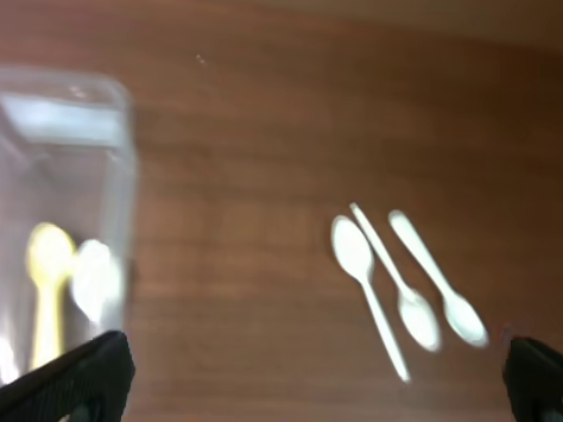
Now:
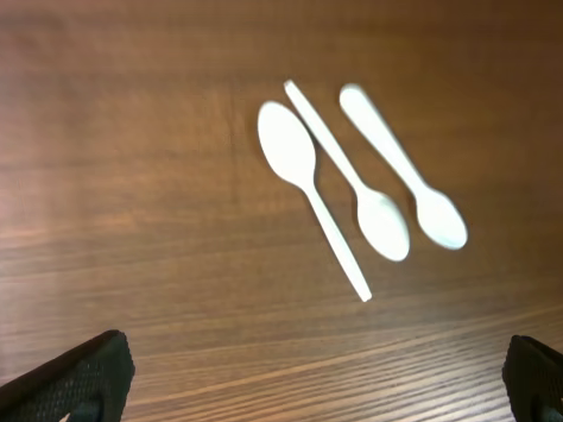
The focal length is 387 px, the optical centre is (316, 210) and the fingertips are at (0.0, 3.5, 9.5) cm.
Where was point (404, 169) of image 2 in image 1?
[436, 276]
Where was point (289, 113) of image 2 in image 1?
[354, 226]
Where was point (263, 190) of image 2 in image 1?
[330, 279]
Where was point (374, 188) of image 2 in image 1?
[413, 289]
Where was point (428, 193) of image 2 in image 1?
[454, 298]
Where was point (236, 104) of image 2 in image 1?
[317, 216]
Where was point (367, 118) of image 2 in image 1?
[409, 235]
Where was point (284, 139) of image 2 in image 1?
[350, 244]
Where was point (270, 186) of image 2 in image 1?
[335, 277]
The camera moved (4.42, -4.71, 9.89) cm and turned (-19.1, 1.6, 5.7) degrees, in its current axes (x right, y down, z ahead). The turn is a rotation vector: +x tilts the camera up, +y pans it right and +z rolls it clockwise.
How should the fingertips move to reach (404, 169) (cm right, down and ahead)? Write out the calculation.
Match in image 1: (436, 276)
Lens distortion: small
Without the rotation = (436, 276) rotated by (19.1, -1.6, -5.7) degrees = (424, 134)
Parallax in y = 134 - 169 = -35 px
Pixels from centre = 134 - 210 = -76 px
Depth = (focal length * move down - pixels from centre * move ahead) / parallax = (387 * (-4.71) - (-76) * 9.89) / (-35) = (-1822.77 - (-751.64)) / (-35) = -1071.13 / (-35) = 30.6 cm
Right of the camera = (x - centre x) * depth / focal length = (404 - 316) * 30.6 / 387 = 7.0 cm
Down from the camera = (y - centre y) * depth / focal length = (169 - 210) * 30.6 / 387 = -3.2 cm
Offset = (right, down, depth) - fingertips = (7.0, -3.2, 30.6) - (0.0, 3.5, 9.5) = (7.0, -6.7, 21.1) cm
Between the fingers? no
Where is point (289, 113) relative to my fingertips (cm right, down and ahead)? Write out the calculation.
Match in image 1: (354, 226)
Lens distortion: small
Without the rotation = (354, 226) rotated by (19.1, -1.6, -5.7) degrees = (339, 90)
Parallax in x = 339 - 289 = 50 px
Pixels from centre = 339 - 316 = 23 px
Depth = (focal length * move right - pixels from centre * move ahead) / parallax = (387 * 4.42 - 23 * 9.89) / 50 = (1710.54 - 227.47) / 50 = 1483.07 / 50 = 29.7 cm
Right of the camera = (x - centre x) * depth / focal length = (289 - 316) * 29.7 / 387 = -2.1 cm
Down from the camera = (y - centre y) * depth / focal length = (113 - 210) * 29.7 / 387 = -7.4 cm
Offset = (right, down, depth) - fingertips = (-2.1, -7.4, 29.7) - (0.0, 3.5, 9.5) = (-2.1, -10.9, 20.2) cm
Between the fingers? no
